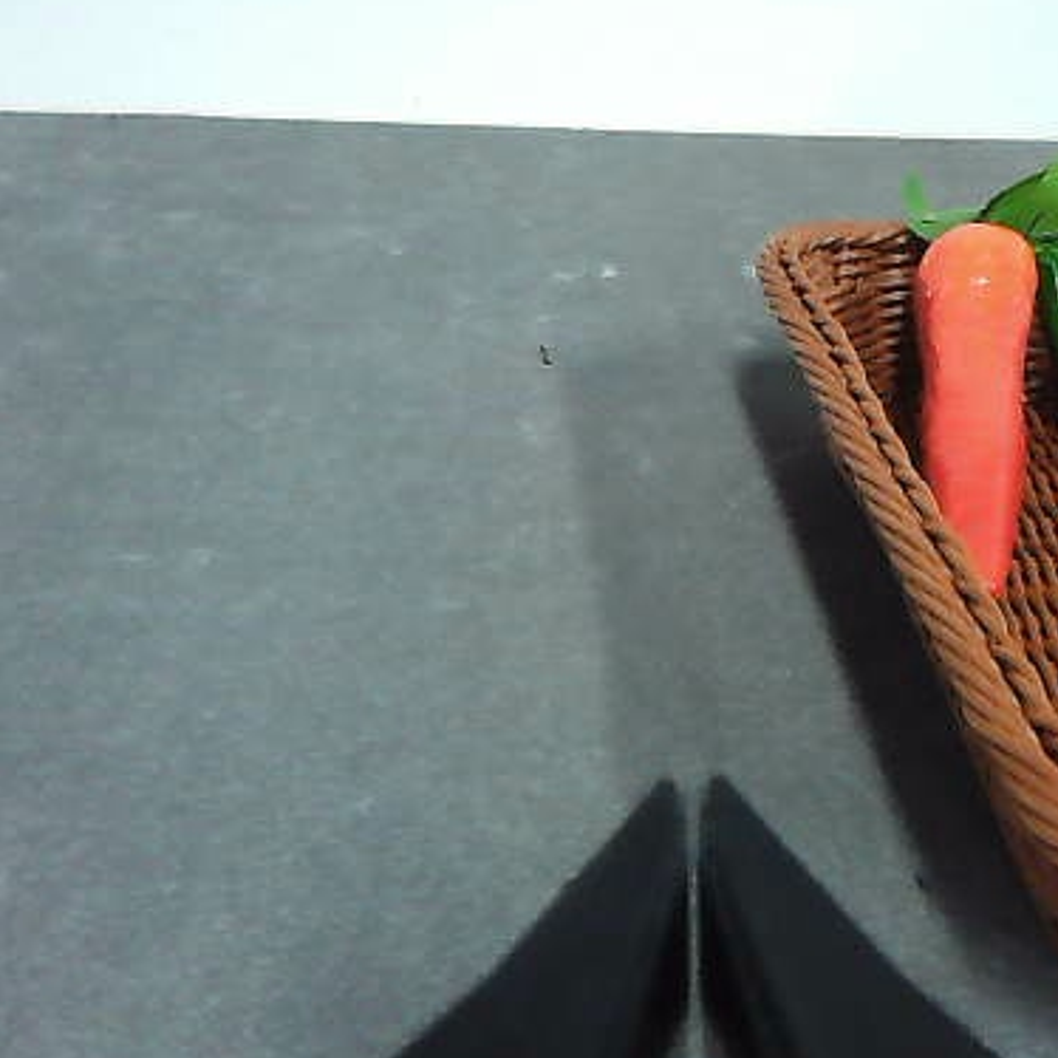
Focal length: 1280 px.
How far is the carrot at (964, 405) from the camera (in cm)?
36.2
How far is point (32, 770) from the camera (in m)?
0.287
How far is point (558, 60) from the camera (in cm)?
69.7
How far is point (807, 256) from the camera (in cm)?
41.6
